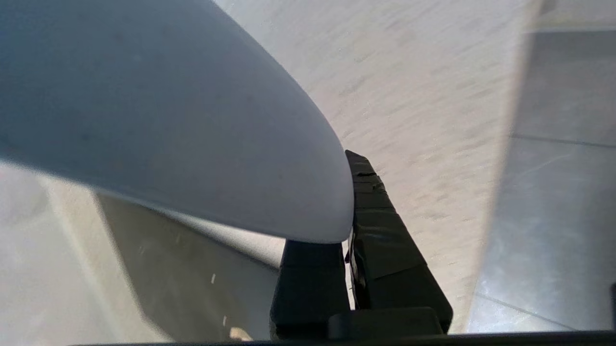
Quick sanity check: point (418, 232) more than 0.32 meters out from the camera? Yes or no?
no
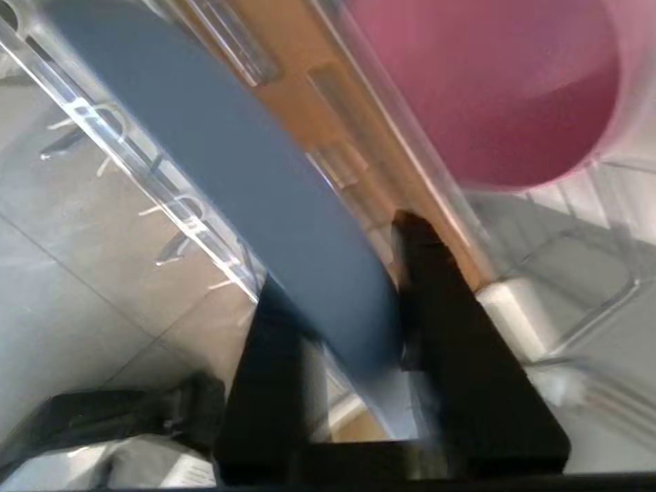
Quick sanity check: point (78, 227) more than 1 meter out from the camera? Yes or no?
no
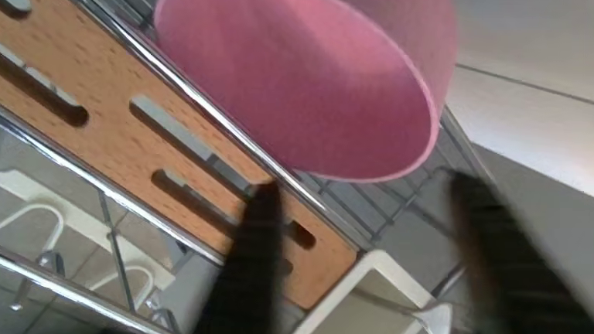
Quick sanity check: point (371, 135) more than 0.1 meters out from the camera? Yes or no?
yes
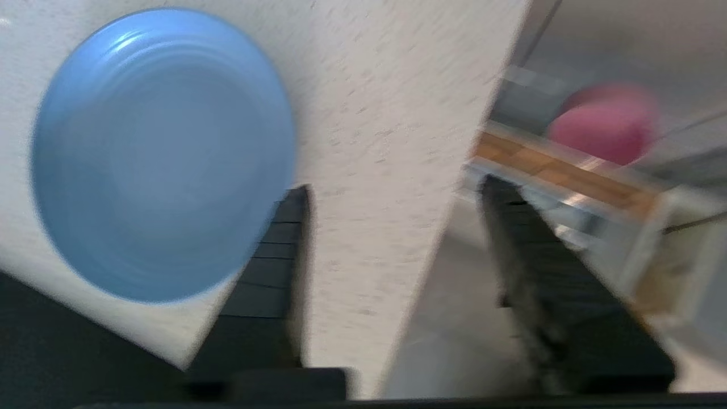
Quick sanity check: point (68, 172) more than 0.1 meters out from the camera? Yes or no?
yes
